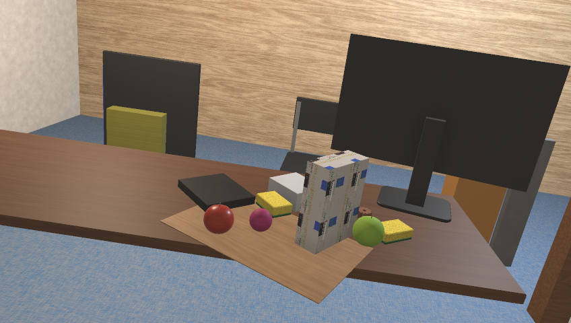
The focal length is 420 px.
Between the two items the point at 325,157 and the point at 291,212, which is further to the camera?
the point at 291,212

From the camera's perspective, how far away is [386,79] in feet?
4.08

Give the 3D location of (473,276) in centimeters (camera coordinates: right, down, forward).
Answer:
(43.3, 26.5, 97.6)

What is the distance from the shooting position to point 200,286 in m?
2.18

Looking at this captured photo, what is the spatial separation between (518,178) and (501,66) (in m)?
0.32

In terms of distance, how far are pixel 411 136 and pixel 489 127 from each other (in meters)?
0.21

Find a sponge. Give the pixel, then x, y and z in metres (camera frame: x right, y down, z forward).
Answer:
(274, 204), at (-0.029, 0.113, 1.120)

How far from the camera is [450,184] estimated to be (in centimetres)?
236.5

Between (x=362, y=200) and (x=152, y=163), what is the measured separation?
678mm

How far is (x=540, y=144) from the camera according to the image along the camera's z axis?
1163mm

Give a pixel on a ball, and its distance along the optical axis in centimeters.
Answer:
(260, 220), 100.6 centimeters

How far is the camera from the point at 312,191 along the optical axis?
94.3cm

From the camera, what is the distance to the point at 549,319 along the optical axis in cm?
220.2

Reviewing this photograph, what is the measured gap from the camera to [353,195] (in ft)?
3.33

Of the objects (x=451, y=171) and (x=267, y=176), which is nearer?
(x=451, y=171)

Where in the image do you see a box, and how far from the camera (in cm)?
(215, 191), 116.5 cm

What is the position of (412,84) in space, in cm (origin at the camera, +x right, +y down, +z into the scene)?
(36.8, -22.3, 122.5)

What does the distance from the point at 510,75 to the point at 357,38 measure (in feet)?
1.41

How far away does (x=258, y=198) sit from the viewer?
1.17m

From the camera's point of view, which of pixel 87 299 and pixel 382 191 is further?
pixel 87 299
